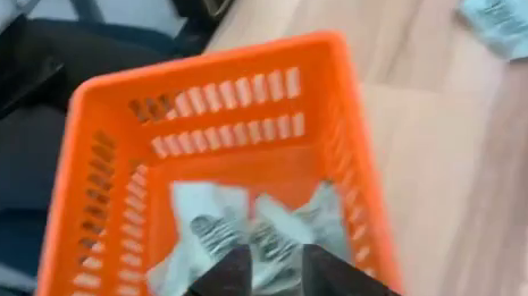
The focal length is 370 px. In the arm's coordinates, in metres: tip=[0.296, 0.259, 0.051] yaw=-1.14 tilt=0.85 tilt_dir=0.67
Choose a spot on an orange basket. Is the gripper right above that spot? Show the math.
Orange basket: pixel (241, 116)
Spot straight below the gripper: (289, 282)
Gap right in the image: about -0.018 m
Gap up in the image: about 0.074 m
Image right, in the arm's axes = (cos(yaw), sin(yaw)) = (cos(-1.14), sin(-1.14)) = (0.418, -0.909)
Image up, in the arm's axes = (-sin(yaw), cos(yaw)) = (0.909, 0.418)
Move = gap right * image right + gap up * image up = -0.018 * (0.418, -0.909) + 0.074 * (0.909, 0.418) = (0.060, 0.047) m
New position = tip + move = (0.296, 0.259) + (0.060, 0.047) = (0.356, 0.306) m
Length of the move = sqrt(0.060^2 + 0.047^2) = 0.076 m
Lined up (within 0.02 m)? 0.076 >= 0.02, so no
